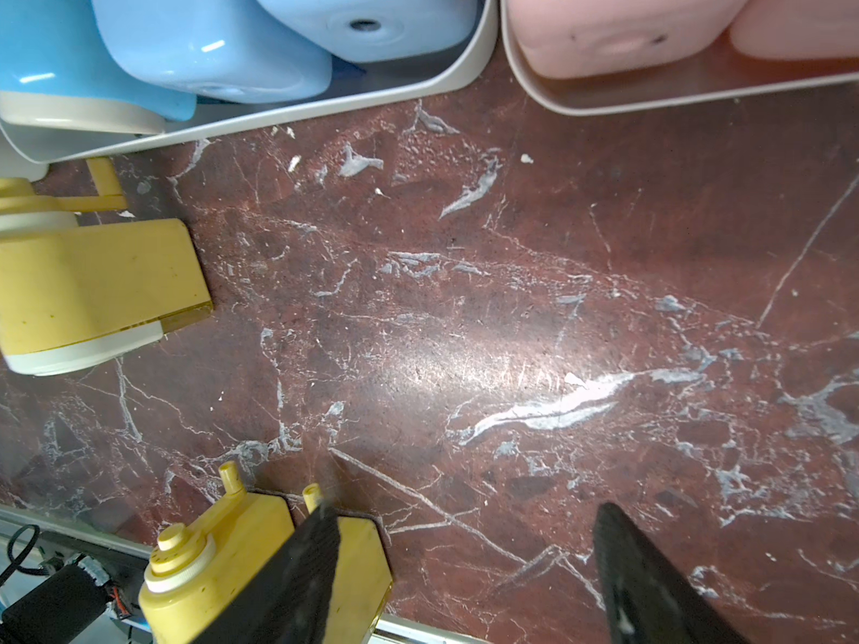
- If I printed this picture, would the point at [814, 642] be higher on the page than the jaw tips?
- No.
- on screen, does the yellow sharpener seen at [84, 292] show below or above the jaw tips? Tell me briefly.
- The yellow sharpener seen at [84, 292] appears above the jaw tips in the image.
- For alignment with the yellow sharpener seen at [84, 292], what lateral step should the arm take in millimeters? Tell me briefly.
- Probably 189 mm to the left.
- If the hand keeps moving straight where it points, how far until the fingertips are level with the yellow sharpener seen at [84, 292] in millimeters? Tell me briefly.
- Looks like 101 mm.
